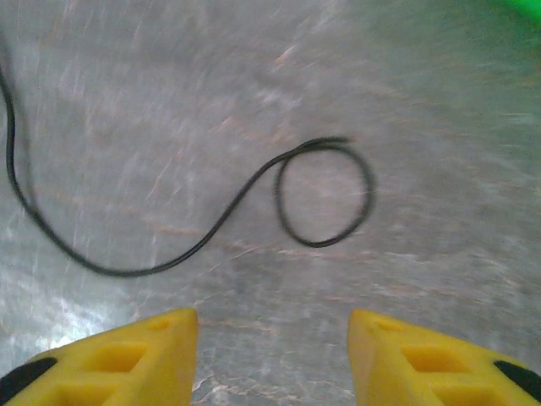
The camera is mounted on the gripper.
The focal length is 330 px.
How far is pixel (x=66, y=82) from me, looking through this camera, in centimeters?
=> That's 18.4cm.
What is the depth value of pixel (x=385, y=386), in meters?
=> Estimated at 0.066m.
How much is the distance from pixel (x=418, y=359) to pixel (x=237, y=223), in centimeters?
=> Roughly 13.6cm in a straight line.
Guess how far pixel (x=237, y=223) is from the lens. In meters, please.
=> About 0.195m from the camera.
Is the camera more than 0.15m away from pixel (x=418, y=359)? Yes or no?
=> No
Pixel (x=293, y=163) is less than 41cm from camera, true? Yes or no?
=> Yes
